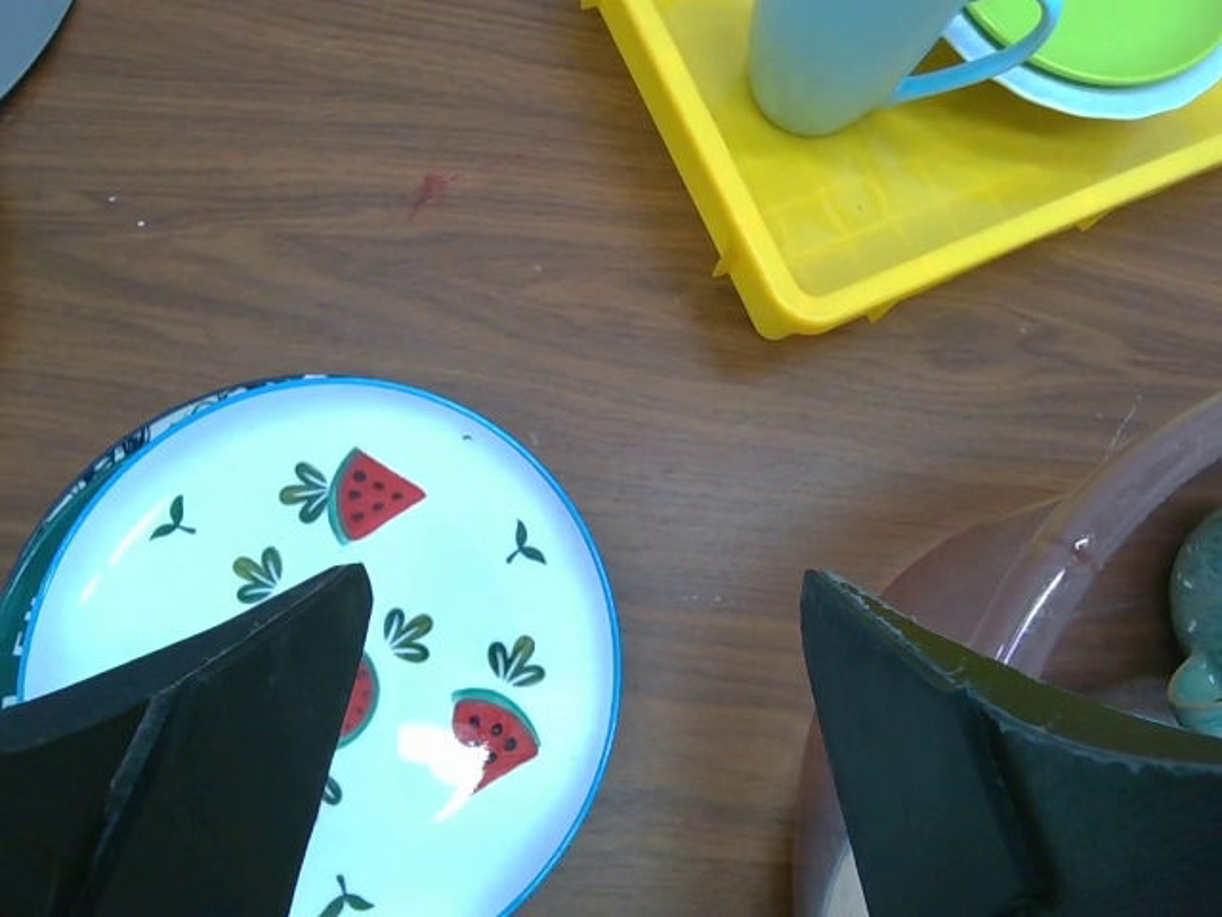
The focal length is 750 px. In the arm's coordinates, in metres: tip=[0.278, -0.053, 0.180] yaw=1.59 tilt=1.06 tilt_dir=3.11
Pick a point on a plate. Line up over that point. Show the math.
Plate: pixel (478, 734)
Spot straight below the gripper: (563, 606)
Gap right in the picture ≈ -0.030 m
Gap up in the picture ≈ -0.044 m
Picture right, in the arm's axes = (cos(yaw), sin(yaw)) = (cos(1.59), sin(1.59)) = (-0.019, 1.000)
Picture up, in the arm's axes = (-sin(yaw), cos(yaw)) = (-1.000, -0.019)
Move = gap right * picture right + gap up * picture up = -0.030 * (-0.019, 1.000) + (-0.044) * (-1.000, -0.019) = (0.045, -0.029) m
Target = tip + move = (0.278, -0.053) + (0.045, -0.029) = (0.323, -0.082) m
Distance to move = sqrt(0.045^2 + (-0.029)^2) = 0.054 m
Already lined up (within 0.02 m)? 0.054 >= 0.02, so no
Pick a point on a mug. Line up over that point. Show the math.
Mug: pixel (829, 62)
Spot straight below the gripper: (563, 606)
Gap right in the picture ≈ 0.105 m
Gap up in the picture ≈ 0.219 m
Picture right, in the arm's axes = (cos(yaw), sin(yaw)) = (cos(1.59), sin(1.59)) = (-0.019, 1.000)
Picture up, in the arm's axes = (-sin(yaw), cos(yaw)) = (-1.000, -0.019)
Move = gap right * picture right + gap up * picture up = 0.105 * (-0.019, 1.000) + 0.219 * (-1.000, -0.019) = (-0.221, 0.101) m
Target = tip + move = (0.278, -0.053) + (-0.221, 0.101) = (0.057, 0.048) m
Distance to move = sqrt((-0.221)^2 + 0.101^2) = 0.243 m
Already lined up (within 0.02 m)? 0.243 >= 0.02, so no
